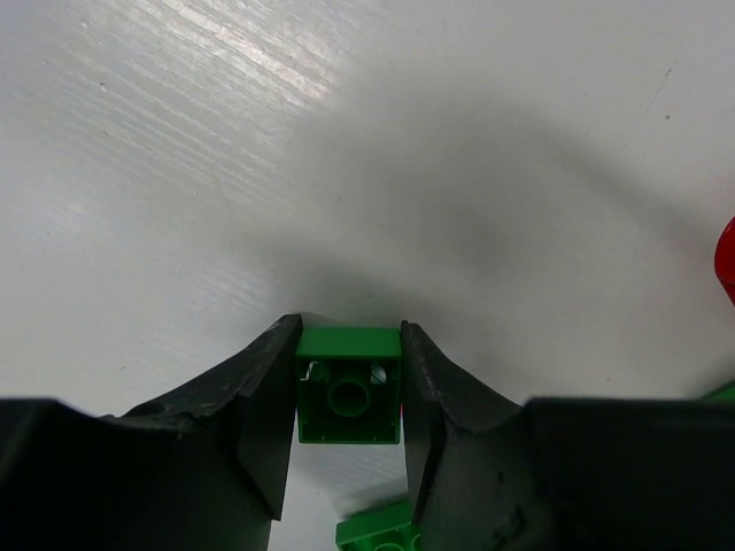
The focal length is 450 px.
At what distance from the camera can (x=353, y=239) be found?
142 mm

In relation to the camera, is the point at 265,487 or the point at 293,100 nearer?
the point at 265,487

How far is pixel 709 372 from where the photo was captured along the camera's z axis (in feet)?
0.534

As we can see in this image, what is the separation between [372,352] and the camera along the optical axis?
0.126 metres

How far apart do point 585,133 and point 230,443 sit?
0.421 ft

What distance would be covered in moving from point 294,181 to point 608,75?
0.097 m

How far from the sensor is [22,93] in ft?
0.413

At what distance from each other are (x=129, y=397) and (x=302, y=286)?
7.6 centimetres

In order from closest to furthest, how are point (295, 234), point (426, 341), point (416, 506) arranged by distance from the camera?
point (416, 506) → point (426, 341) → point (295, 234)

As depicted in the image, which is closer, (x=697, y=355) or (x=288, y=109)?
(x=288, y=109)

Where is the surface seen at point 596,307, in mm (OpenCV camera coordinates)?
(78, 9, 153)

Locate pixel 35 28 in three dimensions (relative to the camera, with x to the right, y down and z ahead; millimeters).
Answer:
(-90, -68, 121)

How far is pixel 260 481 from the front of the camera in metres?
0.092

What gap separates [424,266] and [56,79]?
11.9 cm

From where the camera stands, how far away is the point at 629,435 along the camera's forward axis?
32mm

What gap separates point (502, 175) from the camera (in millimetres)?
138

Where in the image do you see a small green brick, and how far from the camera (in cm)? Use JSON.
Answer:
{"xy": [348, 396], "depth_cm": 13.2}

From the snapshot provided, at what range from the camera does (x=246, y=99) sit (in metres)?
0.128
